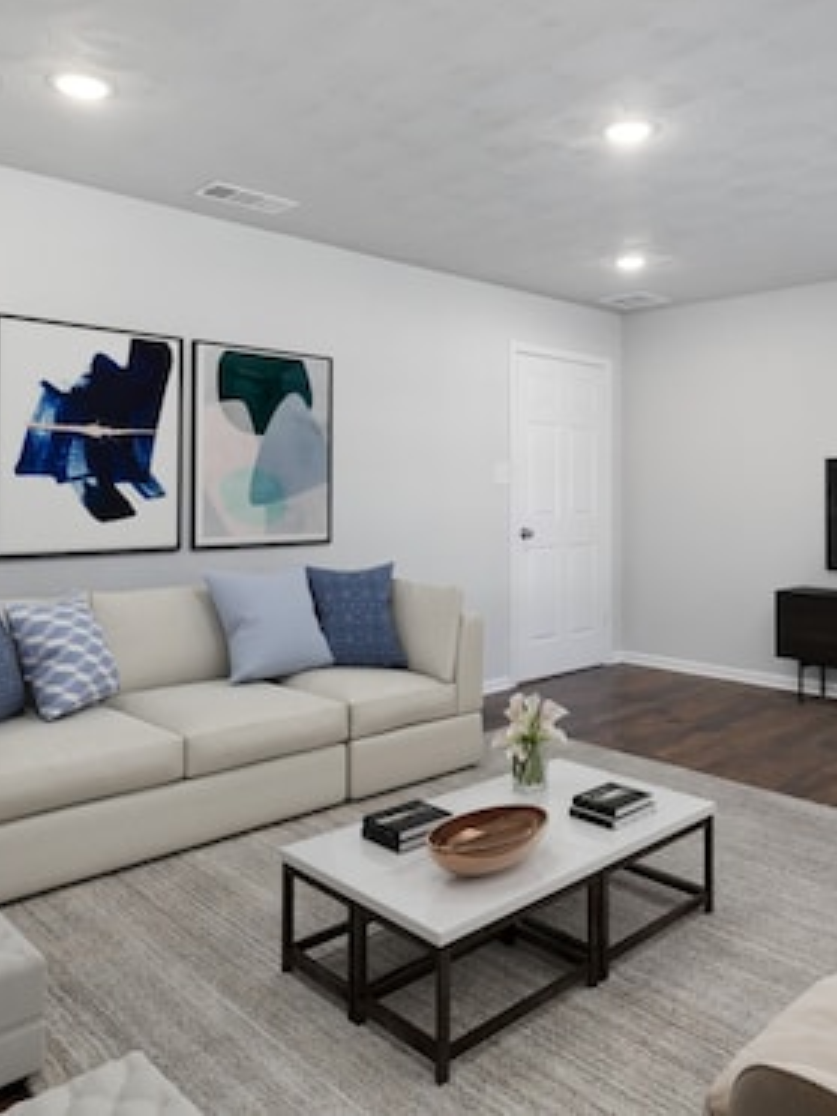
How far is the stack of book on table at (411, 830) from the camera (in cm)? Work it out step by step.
Endpoints: (366, 840), (449, 811)
Actual size ~ 23.8 cm
Size in pixels = sqrt((449 - 366)**2 + (840 - 811)**2) = 88 px
Focal length ~ 930 px
Distance = focal length * actual size / size in pixels = 930 * 23.8 / 88 = 251.5 cm
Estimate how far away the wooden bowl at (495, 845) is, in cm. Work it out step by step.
Endpoints: (429, 850), (548, 820)
Actual size ~ 31.4 cm
Size in pixels = sqrt((548 - 429)**2 + (850 - 820)**2) = 123 px
Distance = focal length * actual size / size in pixels = 930 * 31.4 / 123 = 237.4 cm
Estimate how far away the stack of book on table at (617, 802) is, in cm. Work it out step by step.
Endpoints: (575, 818), (644, 788)
Actual size ~ 22.0 cm
Size in pixels = sqrt((644 - 575)**2 + (818 - 788)**2) = 75 px
Distance = focal length * actual size / size in pixels = 930 * 22.0 / 75 = 272.8 cm
